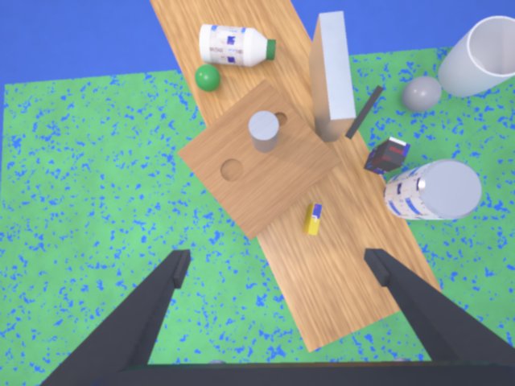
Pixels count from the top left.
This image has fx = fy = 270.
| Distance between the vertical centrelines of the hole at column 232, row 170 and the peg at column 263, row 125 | 6.4 centimetres |
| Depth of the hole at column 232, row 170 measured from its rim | 0.8 centimetres |
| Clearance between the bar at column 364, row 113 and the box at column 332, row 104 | 1.5 centimetres |
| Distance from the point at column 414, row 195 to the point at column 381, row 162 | 6.5 centimetres |
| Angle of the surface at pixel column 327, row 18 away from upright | 90 degrees |
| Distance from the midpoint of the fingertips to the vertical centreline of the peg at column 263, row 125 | 13.0 centimetres |
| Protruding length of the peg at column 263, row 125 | 6.2 centimetres |
